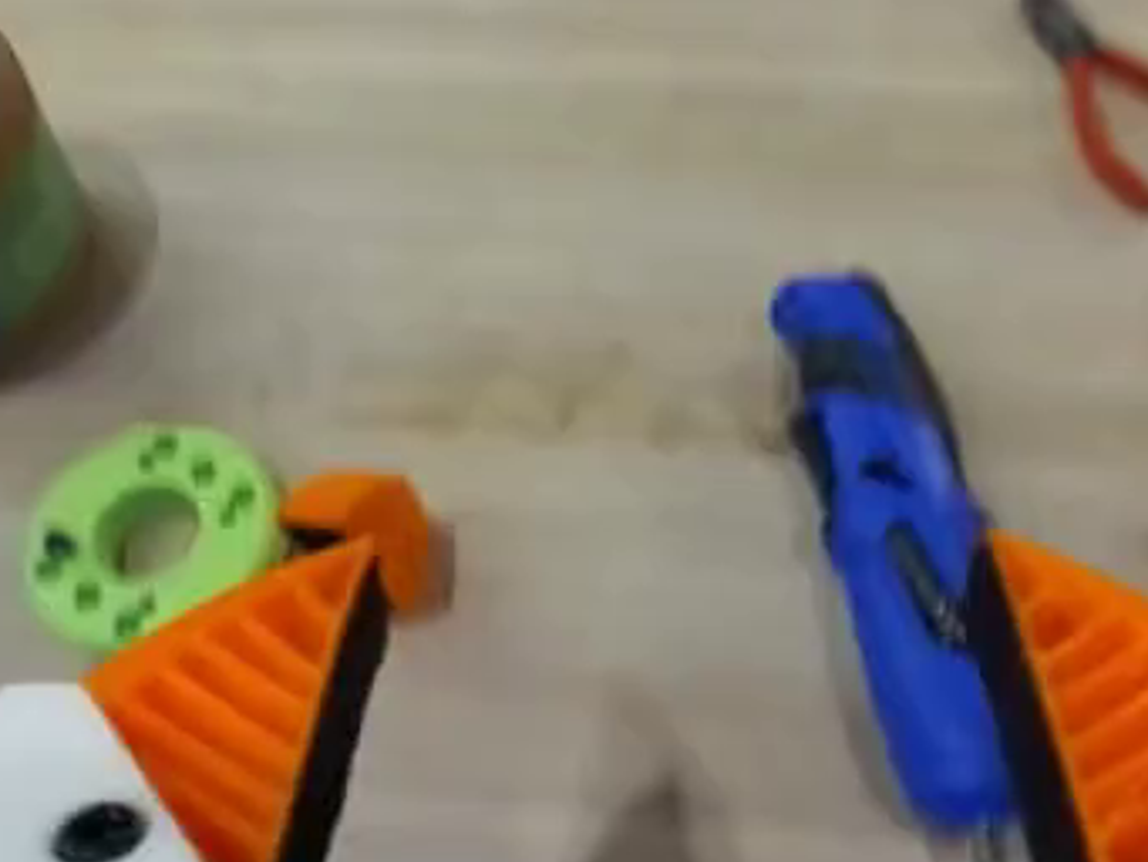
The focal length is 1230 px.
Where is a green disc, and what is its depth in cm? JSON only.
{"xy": [159, 476], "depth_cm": 43.6}
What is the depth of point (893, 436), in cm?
40.8
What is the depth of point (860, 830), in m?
0.390
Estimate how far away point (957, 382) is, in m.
0.460
